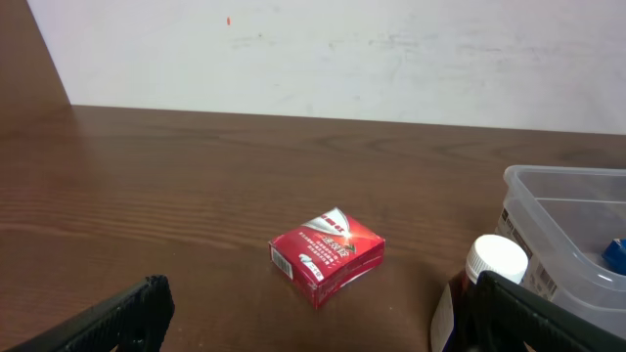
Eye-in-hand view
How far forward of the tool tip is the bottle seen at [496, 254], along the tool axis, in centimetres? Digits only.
7.4
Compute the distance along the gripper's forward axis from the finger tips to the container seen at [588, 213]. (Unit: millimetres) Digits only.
192
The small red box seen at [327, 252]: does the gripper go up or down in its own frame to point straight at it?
down
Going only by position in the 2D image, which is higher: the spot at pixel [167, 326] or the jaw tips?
the jaw tips
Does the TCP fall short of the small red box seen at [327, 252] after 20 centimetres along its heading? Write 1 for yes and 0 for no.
0
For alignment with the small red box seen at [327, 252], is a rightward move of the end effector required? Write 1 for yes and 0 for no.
1
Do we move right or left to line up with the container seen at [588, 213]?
right
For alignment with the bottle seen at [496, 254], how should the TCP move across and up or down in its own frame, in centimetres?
right 10.6, then down 4.9
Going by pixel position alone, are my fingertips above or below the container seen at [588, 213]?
below
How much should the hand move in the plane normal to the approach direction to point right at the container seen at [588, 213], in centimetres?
right 26.9, then down 9.6
